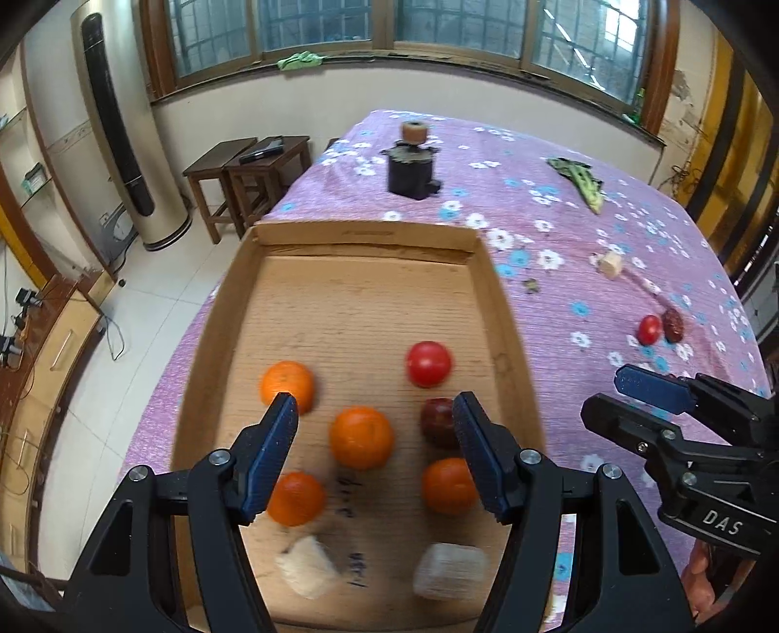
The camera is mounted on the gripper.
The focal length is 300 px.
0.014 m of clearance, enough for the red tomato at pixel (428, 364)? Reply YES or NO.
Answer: NO.
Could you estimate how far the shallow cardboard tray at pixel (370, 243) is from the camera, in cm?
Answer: 26.2 cm, roughly.
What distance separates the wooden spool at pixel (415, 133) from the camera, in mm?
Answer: It's 294 mm away.
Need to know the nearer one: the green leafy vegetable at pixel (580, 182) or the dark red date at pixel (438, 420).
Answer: The dark red date, I think.
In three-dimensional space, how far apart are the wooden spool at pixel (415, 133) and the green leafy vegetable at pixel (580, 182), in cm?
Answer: Around 32.1 cm.
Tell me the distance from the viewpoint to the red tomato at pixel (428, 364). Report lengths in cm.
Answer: Approximately 18.2 cm.
